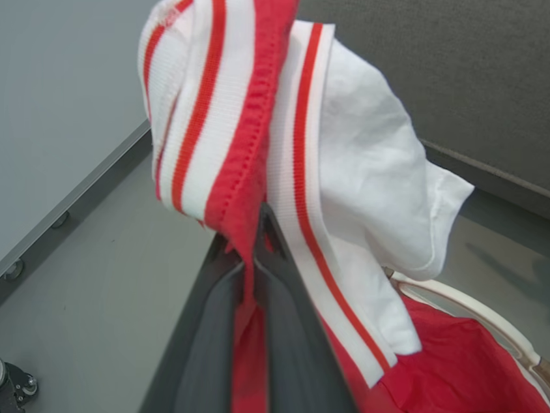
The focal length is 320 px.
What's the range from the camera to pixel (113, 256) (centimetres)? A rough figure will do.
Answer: 49 cm.
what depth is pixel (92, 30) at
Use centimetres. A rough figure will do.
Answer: 38 cm.
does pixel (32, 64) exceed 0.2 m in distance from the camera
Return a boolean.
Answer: True
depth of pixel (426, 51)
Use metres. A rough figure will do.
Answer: 0.30 m.
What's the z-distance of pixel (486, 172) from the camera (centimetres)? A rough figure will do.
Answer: 37 cm.
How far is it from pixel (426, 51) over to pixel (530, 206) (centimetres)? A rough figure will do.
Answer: 23 cm.
